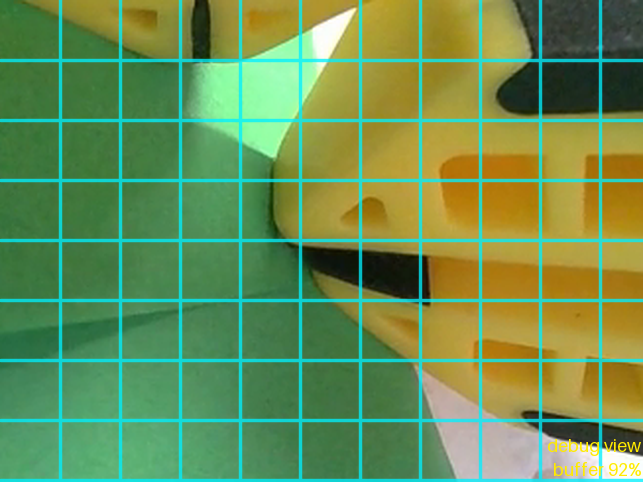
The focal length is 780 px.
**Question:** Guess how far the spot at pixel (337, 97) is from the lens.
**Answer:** 3.5 inches from the camera.

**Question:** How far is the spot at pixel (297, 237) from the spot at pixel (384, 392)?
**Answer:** Looks like 1.0 inches.

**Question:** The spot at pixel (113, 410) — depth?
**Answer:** 2.6 inches from the camera.

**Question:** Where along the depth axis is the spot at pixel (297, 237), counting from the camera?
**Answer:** Looks like 3.7 inches.

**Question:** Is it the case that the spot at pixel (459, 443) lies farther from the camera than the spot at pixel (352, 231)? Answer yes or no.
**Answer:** Yes

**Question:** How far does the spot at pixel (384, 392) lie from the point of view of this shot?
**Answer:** About 4.1 inches from the camera.

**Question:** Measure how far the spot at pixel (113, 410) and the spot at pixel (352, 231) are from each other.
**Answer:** About 1.4 inches.

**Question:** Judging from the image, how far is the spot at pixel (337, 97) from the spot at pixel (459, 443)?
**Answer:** It's about 2.3 inches.

